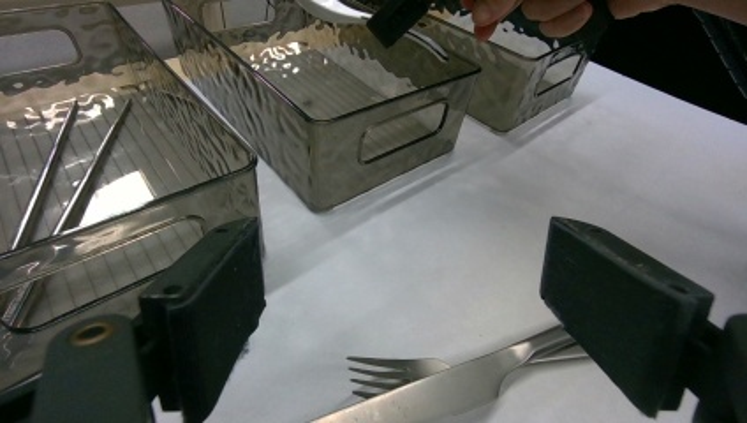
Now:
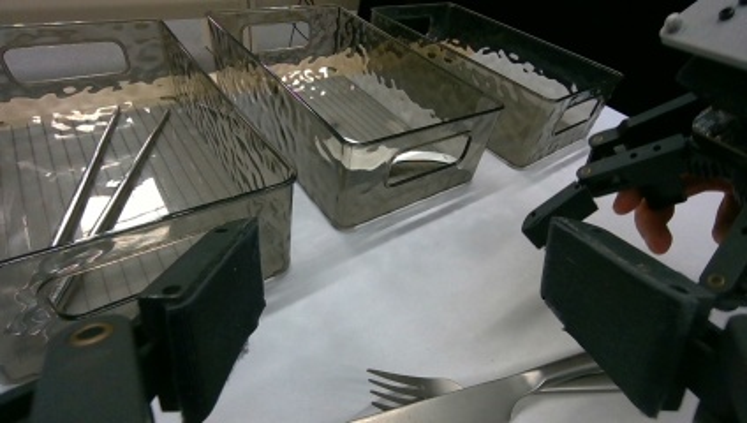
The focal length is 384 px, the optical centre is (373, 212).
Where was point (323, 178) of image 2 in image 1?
[294, 160]
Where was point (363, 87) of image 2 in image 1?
[336, 60]
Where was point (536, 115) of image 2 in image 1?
[516, 76]
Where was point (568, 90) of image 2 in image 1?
[549, 47]
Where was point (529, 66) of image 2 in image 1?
[509, 25]
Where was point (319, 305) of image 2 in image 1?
[298, 293]
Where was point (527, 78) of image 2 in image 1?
[507, 38]
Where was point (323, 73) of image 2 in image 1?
[294, 48]
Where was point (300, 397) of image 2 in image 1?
[281, 390]
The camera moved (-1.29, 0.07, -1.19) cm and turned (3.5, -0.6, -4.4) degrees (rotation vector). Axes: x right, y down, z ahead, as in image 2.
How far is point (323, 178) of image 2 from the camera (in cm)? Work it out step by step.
Same point in image 1: (294, 160)
Lens distortion: small
With the camera's turn undone = (294, 160) rotated by (-3.5, 0.6, 4.4) degrees = (302, 178)
Disparity in x = 302 − 323 = -21 px
Pixels from centre = 302 − 373 = -71 px
Depth = (focal length × move right − pixels from centre × move ahead) / disparity = (384 × (-1.29) − (-71) × (-1.19)) / (-21) = (-495.36 − 84.49) / (-21) = -579.85 / (-21) = 27.6 cm
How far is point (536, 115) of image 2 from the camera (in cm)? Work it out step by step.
Same point in image 1: (516, 76)
Lens distortion: small
With the camera's turn undone = (516, 76) rotated by (-3.5, 0.6, 4.4) degrees = (527, 113)
Disparity in x = 527 − 536 = -9 px, too small to triangulate
Depth ≈ 34.9 cm
